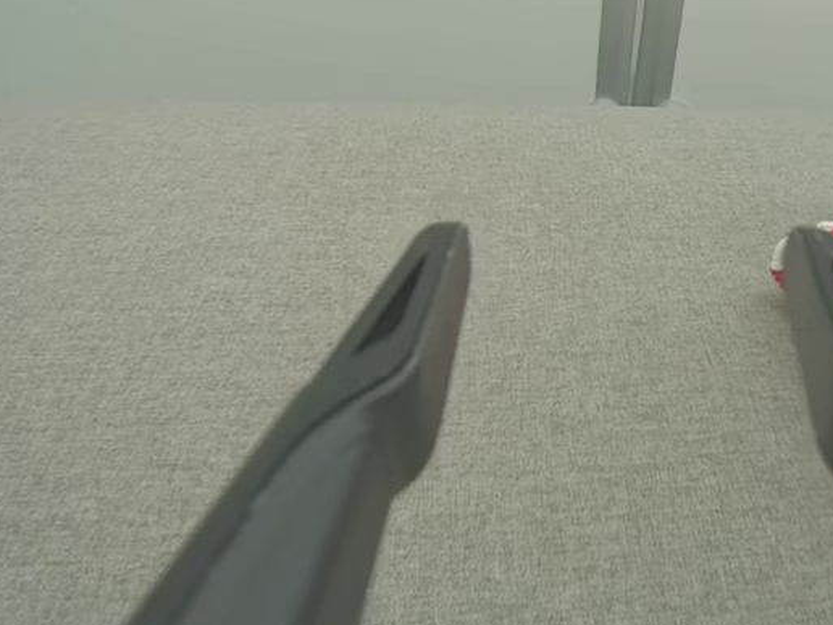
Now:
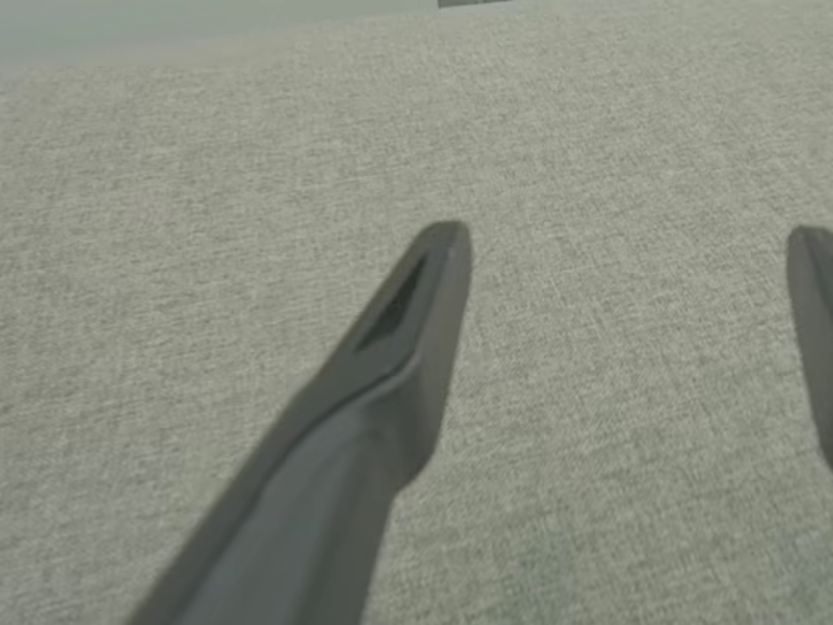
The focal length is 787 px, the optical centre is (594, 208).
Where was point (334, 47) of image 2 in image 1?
[532, 130]
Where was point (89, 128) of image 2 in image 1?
[363, 165]
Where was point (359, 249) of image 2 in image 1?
[549, 283]
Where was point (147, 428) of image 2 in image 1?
hidden
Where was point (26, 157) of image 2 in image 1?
[323, 180]
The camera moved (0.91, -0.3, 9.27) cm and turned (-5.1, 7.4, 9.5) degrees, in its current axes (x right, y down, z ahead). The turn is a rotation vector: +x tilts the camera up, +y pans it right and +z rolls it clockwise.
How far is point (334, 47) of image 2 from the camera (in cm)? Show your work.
Same point in image 1: (532, 130)
Lens distortion: small
Without the rotation = (532, 130) rotated by (5.1, -7.4, -9.5) degrees = (409, 77)
Parallax in x = 409 − 334 = 75 px
Pixels from centre = 409 − 594 = -185 px
Depth = (focal length × move right − pixels from centre × move ahead) ÷ parallax = (787 × 0.91 − (-185) × 9.27) ÷ 75 = (716.17 − (-1714.95)) ÷ 75 = 2431.12 ÷ 75 = 32.4 cm
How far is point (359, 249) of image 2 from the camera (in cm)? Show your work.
Same point in image 1: (549, 283)
Lens distortion: small
Without the rotation = (549, 283) rotated by (5.1, -7.4, -9.5) degrees = (454, 228)
Parallax in x = 454 − 359 = 95 px
Pixels from centre = 454 − 594 = -140 px
Depth = (focal length × move right − pixels from centre × move ahead) ÷ parallax = (787 × 0.91 − (-140) × 9.27) ÷ 95 = (716.17 − (-1297.8)) ÷ 95 = 2013.97 ÷ 95 = 21.2 cm
